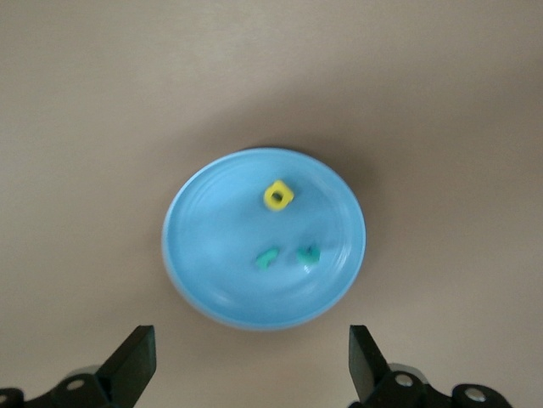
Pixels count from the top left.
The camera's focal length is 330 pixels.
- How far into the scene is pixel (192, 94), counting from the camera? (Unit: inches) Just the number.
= 11.6
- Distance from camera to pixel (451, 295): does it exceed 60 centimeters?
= no
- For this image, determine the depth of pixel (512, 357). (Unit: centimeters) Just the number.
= 43.0
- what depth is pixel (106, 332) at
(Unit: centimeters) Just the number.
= 38.5
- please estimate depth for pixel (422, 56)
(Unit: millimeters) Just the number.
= 294
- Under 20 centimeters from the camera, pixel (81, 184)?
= no
